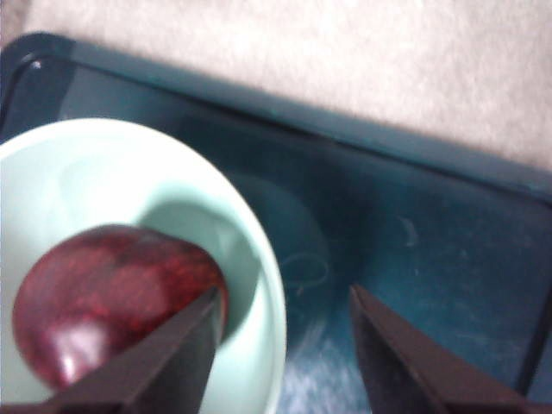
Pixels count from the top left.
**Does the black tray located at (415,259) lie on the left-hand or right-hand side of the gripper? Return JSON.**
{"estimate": "right"}

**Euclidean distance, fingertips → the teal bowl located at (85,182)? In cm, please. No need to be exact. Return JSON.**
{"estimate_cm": 8}

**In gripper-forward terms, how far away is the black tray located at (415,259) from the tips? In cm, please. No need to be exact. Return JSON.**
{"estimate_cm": 2}

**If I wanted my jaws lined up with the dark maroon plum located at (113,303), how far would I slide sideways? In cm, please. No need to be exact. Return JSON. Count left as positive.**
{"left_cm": 5}

